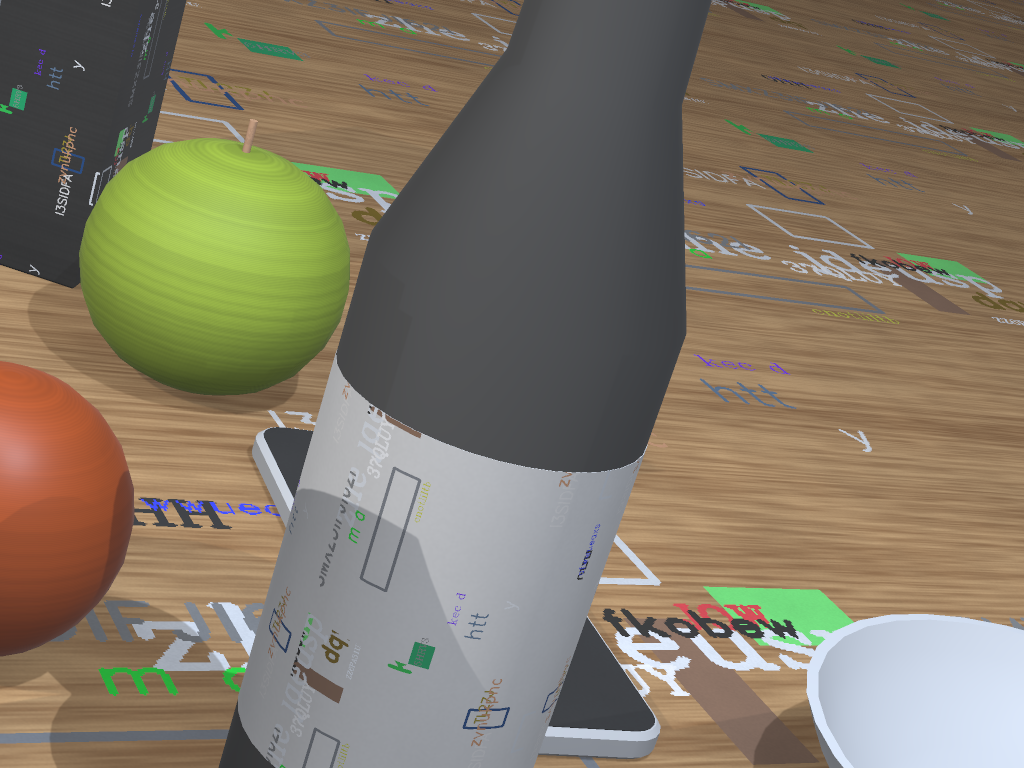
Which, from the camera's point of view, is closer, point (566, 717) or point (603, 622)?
point (566, 717)

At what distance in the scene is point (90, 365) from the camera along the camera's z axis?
0.60 meters

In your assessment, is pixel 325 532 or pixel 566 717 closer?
pixel 325 532

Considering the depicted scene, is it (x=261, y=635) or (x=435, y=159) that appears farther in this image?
(x=261, y=635)

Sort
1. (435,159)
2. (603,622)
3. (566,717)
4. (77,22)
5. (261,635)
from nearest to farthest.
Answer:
1. (435,159)
2. (261,635)
3. (566,717)
4. (603,622)
5. (77,22)

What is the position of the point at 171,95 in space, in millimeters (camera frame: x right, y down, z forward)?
(-165, -139, 917)

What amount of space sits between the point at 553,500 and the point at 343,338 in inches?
1.92

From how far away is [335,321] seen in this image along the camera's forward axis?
1.948 feet

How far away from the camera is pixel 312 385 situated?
636 millimetres

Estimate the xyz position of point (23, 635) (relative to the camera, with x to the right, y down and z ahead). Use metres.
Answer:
(-0.105, 0.054, 0.409)

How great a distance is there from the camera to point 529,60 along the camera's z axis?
0.32m

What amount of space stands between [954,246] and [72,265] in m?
0.63

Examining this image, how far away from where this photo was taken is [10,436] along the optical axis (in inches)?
15.72

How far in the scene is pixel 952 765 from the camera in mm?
509

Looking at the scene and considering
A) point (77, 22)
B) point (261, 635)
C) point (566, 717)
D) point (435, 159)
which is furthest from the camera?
point (77, 22)

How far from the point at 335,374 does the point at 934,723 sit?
0.24 meters

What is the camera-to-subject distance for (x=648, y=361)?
0.33 metres

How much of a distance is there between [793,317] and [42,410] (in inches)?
20.85

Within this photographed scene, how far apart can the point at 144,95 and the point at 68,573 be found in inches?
11.52

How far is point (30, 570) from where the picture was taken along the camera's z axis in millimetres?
399

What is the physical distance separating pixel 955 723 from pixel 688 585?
0.314ft

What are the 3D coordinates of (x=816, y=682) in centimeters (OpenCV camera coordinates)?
(7.5, 7.4, 46.8)

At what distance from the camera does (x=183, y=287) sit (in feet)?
1.83
